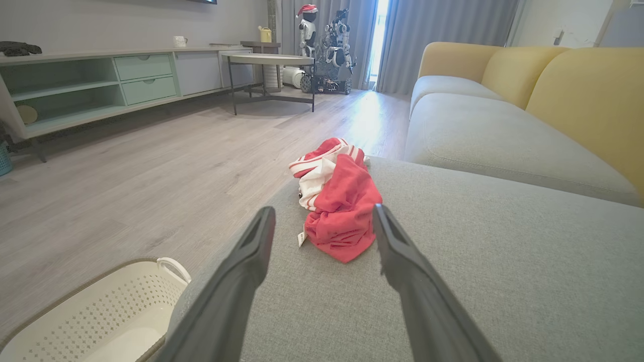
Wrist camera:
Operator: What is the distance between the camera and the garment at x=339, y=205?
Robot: 11.8 inches.
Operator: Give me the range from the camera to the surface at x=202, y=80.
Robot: 81.6 inches.
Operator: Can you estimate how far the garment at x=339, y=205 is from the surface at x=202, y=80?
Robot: 89.7 inches.
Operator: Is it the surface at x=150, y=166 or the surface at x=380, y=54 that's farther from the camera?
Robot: The surface at x=380, y=54.
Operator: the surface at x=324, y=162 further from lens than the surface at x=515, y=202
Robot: No.
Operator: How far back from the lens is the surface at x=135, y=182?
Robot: 43.7 inches.
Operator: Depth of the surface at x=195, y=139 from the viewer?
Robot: 62.7 inches.
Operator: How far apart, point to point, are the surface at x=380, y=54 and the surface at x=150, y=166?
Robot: 130.6 inches.
